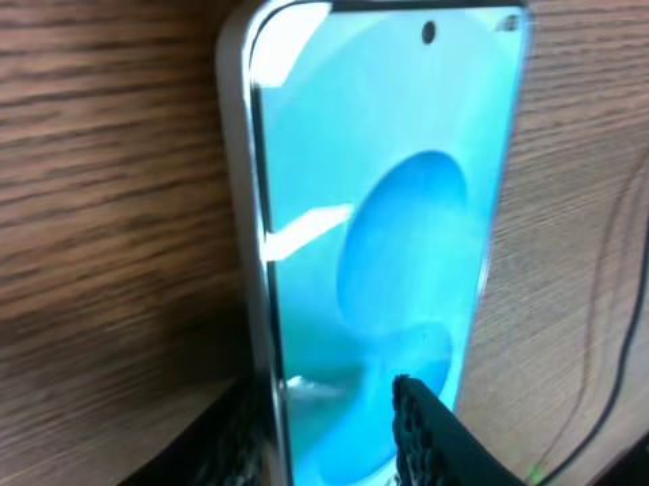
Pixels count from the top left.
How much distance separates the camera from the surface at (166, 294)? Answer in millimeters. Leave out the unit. 82
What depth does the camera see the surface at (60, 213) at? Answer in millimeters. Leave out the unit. 68
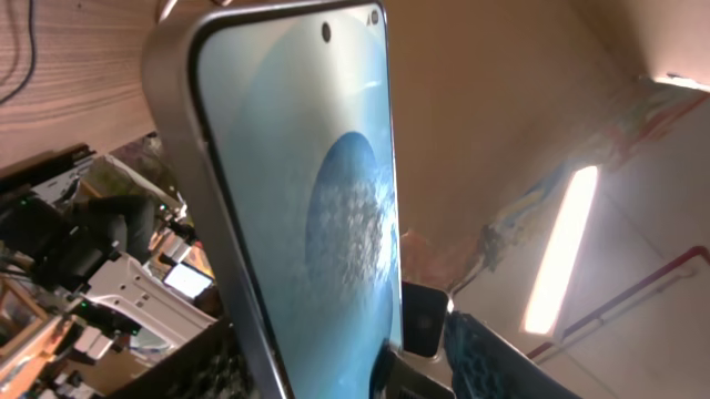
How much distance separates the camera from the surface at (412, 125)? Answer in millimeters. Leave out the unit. 874
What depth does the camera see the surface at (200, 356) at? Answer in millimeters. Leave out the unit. 66
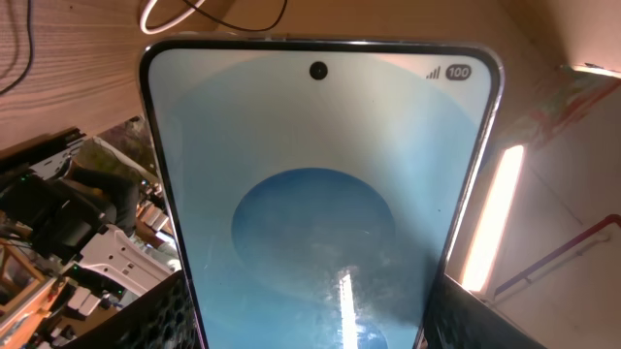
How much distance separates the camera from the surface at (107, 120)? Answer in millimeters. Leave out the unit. 649
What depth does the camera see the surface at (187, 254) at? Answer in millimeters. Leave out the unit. 79
